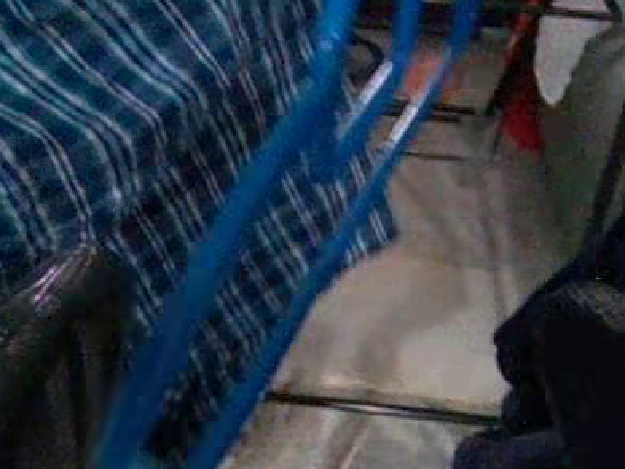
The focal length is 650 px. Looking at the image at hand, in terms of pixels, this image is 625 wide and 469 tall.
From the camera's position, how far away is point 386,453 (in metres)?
0.882

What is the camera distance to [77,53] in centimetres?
23.3

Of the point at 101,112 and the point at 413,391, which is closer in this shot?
the point at 101,112

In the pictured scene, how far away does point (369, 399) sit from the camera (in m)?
0.939

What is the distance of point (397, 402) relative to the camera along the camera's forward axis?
3.076 ft

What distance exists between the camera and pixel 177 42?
249 mm

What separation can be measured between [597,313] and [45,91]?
0.199 meters

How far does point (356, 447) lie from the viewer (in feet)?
2.908

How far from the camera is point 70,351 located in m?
0.074

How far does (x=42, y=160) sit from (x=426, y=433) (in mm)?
799

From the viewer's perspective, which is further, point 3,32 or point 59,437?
point 3,32

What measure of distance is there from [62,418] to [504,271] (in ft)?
3.789

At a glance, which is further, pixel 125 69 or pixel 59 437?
pixel 125 69

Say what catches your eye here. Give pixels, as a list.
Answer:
- blue hanger (259,294)

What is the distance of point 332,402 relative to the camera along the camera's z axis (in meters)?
0.924

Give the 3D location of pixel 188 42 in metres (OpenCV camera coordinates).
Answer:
(-0.047, -0.073, 0.251)

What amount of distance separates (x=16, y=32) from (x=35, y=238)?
0.231 feet

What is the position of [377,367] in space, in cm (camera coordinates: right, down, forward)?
(10.0, 20.7, 99.4)
